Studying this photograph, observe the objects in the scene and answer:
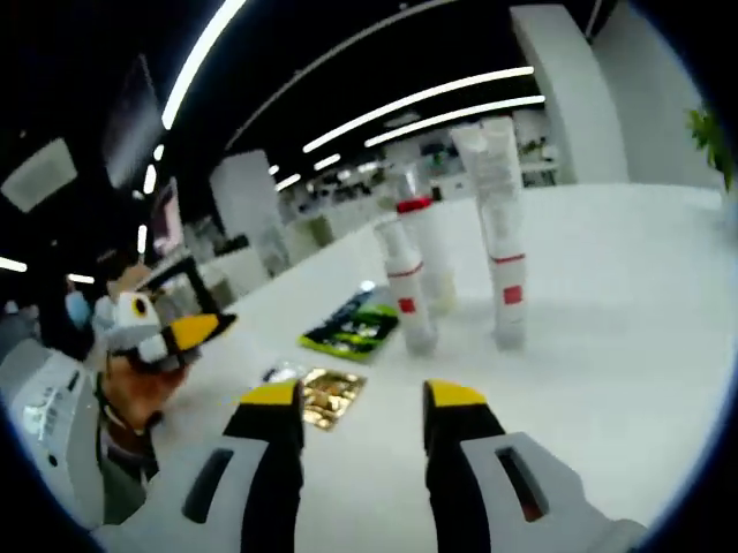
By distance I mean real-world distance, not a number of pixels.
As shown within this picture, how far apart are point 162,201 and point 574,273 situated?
1124mm

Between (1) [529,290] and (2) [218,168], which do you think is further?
(2) [218,168]

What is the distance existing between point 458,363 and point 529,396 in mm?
74

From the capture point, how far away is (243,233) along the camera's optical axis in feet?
12.995

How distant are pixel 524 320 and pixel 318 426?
0.637 ft

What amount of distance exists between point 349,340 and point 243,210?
4447 mm

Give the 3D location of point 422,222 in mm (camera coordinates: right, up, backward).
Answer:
(58, 56, -239)

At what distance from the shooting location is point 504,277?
16.4 centimetres

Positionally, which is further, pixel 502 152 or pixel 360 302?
pixel 360 302

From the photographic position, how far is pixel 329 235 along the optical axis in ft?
11.610

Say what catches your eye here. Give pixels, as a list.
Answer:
- white table (623, 346)

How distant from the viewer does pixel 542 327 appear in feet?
0.613

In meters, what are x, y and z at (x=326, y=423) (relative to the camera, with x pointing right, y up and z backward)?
(-0.032, -0.121, -0.177)

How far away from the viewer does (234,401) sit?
0.227 metres

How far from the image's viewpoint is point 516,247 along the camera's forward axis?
154 mm

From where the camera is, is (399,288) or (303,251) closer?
(399,288)

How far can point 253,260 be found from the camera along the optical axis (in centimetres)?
210.4

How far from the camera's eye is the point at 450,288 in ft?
0.890
